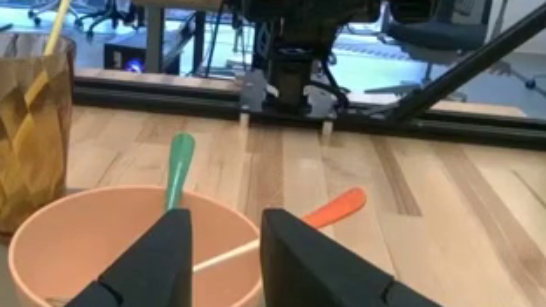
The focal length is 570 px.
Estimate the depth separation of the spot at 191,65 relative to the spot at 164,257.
about 120.9 inches
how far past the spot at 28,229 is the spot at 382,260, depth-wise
about 6.3 inches
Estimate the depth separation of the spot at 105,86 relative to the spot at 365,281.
about 28.0 inches
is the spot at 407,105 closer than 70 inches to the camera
yep
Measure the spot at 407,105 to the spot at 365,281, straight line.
about 27.7 inches
